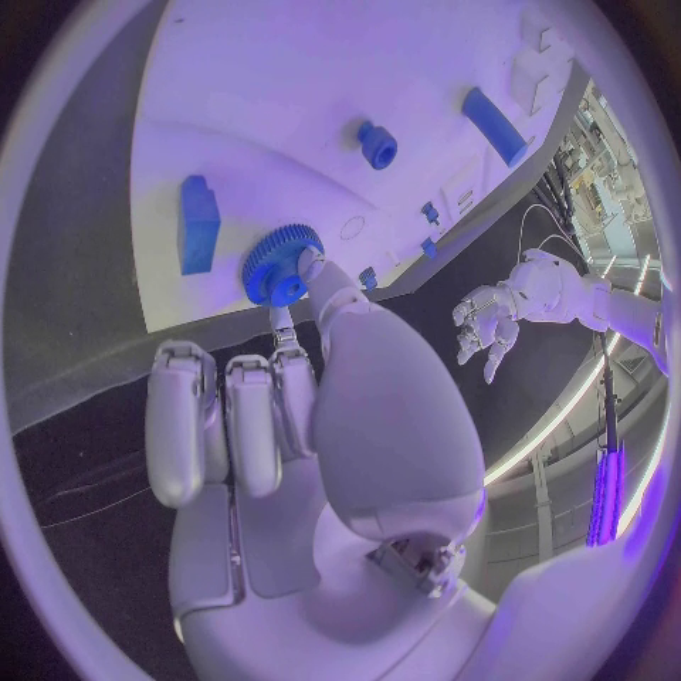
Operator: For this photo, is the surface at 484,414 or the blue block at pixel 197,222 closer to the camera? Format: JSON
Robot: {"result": "blue block at pixel 197,222"}
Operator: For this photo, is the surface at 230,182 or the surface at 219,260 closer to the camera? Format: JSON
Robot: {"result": "surface at 230,182"}
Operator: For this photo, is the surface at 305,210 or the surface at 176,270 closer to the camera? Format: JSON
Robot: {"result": "surface at 176,270"}
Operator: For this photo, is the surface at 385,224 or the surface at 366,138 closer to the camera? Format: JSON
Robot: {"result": "surface at 366,138"}
